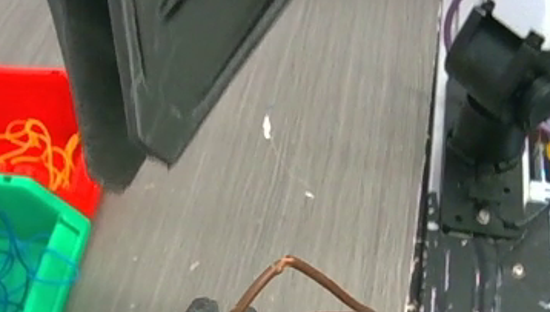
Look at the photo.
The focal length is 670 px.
**distance from camera to pixel column 119, row 120?
(1) 21.2 cm (2) 42.6 cm (3) 30.0 cm (4) 60.3 cm**
1

**Is pixel column 188, row 96 nearer to the camera than pixel column 123, row 212, or the other way round?
(1) pixel column 123, row 212 (2) pixel column 188, row 96**
2

**Is pixel column 518, row 197 in excess of 37 cm from the lens?
(1) Yes (2) No**
1

